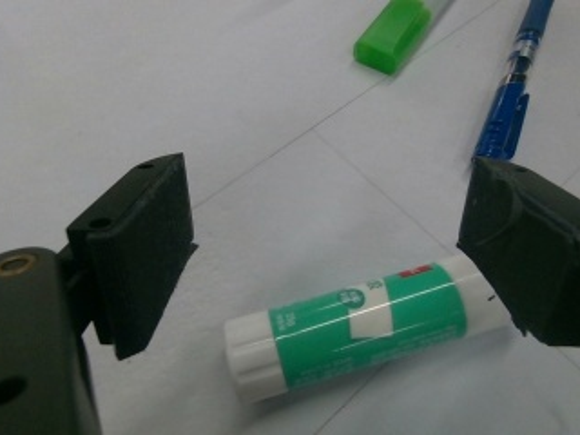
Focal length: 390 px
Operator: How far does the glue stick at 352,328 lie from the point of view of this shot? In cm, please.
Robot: 11.4
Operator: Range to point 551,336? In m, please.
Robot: 0.075
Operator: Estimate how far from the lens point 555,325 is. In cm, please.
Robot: 7.4
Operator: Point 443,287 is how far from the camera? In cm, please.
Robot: 11.7
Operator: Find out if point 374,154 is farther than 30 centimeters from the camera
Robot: no
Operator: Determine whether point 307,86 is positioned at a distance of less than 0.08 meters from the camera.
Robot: no
